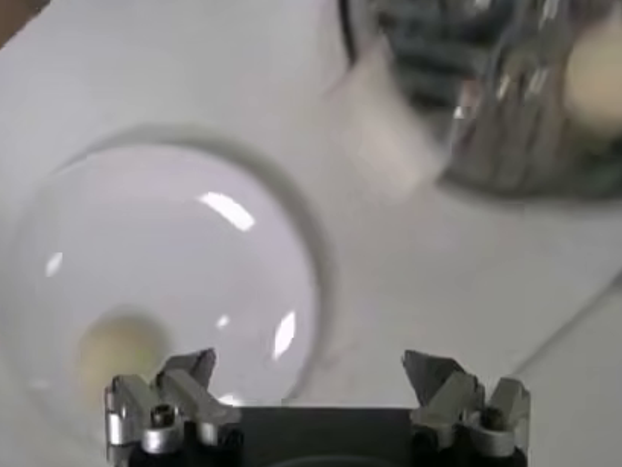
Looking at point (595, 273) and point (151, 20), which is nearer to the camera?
point (151, 20)

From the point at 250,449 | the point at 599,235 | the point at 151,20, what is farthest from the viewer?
the point at 599,235

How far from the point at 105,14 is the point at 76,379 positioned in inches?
14.01

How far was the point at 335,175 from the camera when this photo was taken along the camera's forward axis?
50.6cm

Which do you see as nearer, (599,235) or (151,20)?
(151,20)

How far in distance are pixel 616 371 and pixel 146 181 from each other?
1.810ft

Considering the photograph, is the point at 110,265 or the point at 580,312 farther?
the point at 580,312

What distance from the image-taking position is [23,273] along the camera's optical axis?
467 mm

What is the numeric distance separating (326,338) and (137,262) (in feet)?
0.69

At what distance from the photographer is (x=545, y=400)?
0.56 m

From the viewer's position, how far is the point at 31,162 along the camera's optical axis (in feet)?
1.53

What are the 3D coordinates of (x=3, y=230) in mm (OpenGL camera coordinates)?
(-301, 3, -470)

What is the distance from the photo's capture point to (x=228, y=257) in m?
0.50

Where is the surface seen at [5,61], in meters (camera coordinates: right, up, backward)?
(-0.287, 0.161, -0.454)

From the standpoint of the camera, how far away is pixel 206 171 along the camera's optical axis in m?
0.47

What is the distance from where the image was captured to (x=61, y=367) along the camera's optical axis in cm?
48.0

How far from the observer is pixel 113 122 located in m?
0.47

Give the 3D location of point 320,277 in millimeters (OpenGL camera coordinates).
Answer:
(9, -46, -516)

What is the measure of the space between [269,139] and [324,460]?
392mm

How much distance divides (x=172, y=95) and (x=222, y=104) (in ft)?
0.16

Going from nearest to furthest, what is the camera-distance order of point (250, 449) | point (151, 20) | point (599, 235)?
point (250, 449) < point (151, 20) < point (599, 235)

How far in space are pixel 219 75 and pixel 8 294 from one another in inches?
11.51

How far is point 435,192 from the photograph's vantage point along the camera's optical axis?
0.52 m
